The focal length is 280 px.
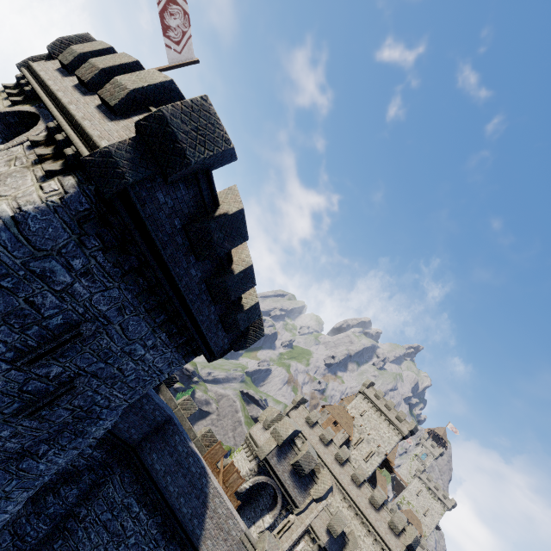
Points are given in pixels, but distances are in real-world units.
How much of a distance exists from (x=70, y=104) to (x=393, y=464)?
61.3m

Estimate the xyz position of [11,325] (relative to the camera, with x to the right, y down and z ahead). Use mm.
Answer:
(-6708, 1259, 7004)

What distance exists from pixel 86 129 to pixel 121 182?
2025mm

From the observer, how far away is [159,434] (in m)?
17.1

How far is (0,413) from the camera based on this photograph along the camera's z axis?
330 inches

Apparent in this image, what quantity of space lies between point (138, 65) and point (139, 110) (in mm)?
2781

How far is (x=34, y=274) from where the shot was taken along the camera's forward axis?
662 centimetres

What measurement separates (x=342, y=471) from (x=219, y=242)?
4151 centimetres

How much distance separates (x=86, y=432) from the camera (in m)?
11.2

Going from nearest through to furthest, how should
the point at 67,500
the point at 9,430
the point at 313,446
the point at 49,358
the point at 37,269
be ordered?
1. the point at 37,269
2. the point at 49,358
3. the point at 9,430
4. the point at 67,500
5. the point at 313,446

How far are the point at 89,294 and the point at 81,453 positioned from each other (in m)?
12.8

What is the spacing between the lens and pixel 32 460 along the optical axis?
10.2 metres

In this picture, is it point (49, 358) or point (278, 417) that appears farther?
point (278, 417)

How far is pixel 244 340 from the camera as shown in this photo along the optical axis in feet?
46.6

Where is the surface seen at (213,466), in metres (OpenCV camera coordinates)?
(-4.62, 14.12, 20.41)

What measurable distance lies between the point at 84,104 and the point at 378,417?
198 ft

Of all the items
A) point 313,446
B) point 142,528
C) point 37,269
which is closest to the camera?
point 37,269

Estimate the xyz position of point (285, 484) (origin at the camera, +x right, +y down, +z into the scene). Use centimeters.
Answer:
(79, 1675, 2211)

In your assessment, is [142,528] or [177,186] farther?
[142,528]

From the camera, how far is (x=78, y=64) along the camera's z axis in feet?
32.3

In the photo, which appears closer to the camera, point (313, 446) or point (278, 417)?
point (278, 417)

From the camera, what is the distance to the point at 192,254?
8.77m

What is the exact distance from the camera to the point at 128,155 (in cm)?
614
